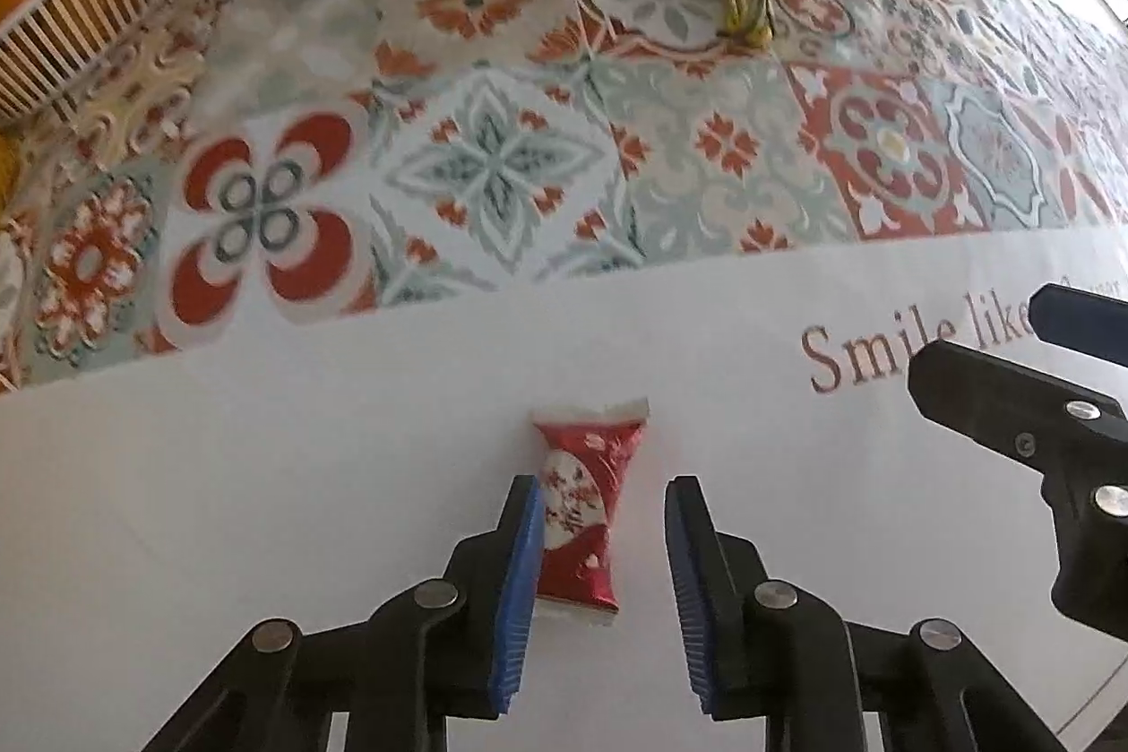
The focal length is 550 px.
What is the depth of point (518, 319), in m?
0.18
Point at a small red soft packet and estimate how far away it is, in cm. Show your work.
Pixel: (583, 505)
Edge pixels: (563, 603), (591, 414)
Size in the image = √((591 - 563)² + (603 - 414)²) = 191 px
Physical size ≈ 5.5 cm
Distance = focal length × physical size / size in the image = 550 × 5.5 / 191 = 15.8 cm
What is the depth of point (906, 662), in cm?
6.4
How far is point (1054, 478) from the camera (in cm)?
7.5
